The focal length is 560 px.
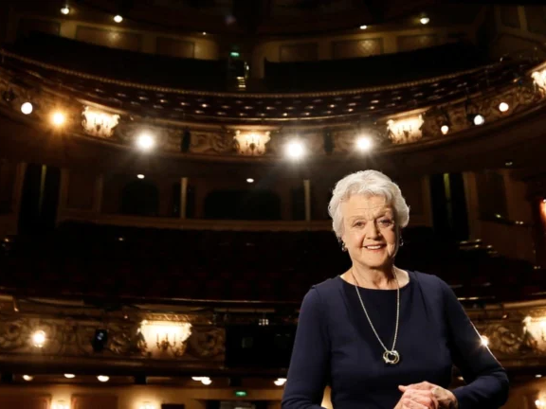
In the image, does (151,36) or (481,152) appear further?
(151,36)

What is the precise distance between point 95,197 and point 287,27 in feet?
20.3

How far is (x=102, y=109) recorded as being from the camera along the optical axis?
8200mm

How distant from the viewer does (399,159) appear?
343 inches

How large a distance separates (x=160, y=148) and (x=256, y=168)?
1.55m

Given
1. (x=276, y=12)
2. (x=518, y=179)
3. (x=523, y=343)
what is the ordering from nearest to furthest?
(x=523, y=343) < (x=518, y=179) < (x=276, y=12)

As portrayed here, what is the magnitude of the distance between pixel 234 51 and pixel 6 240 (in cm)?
717

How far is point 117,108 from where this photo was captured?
8324 millimetres

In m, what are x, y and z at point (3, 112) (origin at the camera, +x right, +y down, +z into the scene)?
(-3.41, -1.17, 7.04)

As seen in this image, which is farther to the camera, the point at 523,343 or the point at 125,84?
the point at 125,84

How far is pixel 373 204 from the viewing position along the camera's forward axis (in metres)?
1.01

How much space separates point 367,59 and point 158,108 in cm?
544

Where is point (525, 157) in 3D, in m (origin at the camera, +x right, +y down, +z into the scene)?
(3.89, -0.72, 8.57)

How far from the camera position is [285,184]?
1110 cm

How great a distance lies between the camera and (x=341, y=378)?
3.04 ft

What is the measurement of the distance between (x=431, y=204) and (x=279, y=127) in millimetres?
3547

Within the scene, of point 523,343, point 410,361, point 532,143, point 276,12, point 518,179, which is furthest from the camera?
point 276,12

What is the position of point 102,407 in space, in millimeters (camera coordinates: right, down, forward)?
(-2107, 2517, 6902)

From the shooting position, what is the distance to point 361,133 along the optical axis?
343 inches

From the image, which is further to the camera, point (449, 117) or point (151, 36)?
point (151, 36)

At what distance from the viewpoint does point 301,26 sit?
13.2 meters

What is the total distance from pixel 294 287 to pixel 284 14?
8.52 m

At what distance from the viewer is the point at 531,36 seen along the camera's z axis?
11210 millimetres
